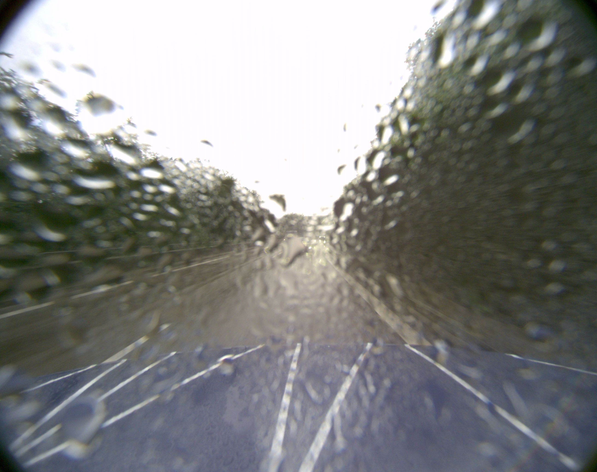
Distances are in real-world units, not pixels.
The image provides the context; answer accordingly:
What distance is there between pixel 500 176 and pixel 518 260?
166 centimetres

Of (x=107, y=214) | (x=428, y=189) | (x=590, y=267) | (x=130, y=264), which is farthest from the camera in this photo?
(x=107, y=214)

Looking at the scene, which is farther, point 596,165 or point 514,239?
point 514,239

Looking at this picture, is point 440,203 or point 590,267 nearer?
point 590,267

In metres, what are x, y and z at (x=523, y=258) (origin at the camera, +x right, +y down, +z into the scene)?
(3.27, 0.30, 3.05)

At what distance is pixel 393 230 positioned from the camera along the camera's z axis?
26.1ft

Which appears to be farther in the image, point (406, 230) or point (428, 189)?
point (406, 230)

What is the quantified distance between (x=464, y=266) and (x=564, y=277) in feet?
5.32

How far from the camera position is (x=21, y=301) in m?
5.74

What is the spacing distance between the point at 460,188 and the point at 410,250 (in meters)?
2.21

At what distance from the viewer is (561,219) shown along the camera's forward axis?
8.88 ft

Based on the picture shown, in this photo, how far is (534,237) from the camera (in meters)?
2.96

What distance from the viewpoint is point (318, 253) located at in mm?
19536

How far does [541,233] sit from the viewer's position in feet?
9.49

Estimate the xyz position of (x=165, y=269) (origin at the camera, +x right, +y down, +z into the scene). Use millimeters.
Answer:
(-7014, 1614, 10935)

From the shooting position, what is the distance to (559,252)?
267 centimetres

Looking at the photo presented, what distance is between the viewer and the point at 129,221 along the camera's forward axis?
2006 centimetres

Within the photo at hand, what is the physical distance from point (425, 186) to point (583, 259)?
14.4ft

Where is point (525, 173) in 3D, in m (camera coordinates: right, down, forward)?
(3.57, -1.02, 3.32)

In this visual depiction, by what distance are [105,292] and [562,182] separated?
11.0 meters

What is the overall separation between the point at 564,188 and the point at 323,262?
1029 cm

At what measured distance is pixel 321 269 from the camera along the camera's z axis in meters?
9.78

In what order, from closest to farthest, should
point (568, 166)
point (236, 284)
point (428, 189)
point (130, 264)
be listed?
point (568, 166), point (428, 189), point (236, 284), point (130, 264)
